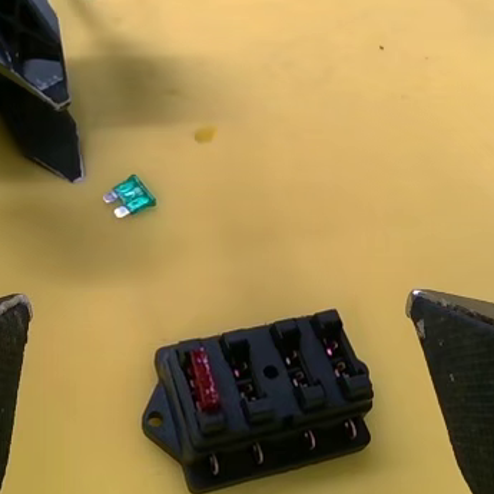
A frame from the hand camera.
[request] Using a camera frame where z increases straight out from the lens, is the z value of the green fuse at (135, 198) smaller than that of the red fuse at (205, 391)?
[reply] no
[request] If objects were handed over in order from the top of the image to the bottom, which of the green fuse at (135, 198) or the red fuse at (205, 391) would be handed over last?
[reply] the red fuse
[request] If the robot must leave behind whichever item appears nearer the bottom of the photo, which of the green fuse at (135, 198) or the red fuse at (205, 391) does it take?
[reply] the green fuse
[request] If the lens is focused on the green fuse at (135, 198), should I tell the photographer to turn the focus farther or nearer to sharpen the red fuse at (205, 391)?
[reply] nearer
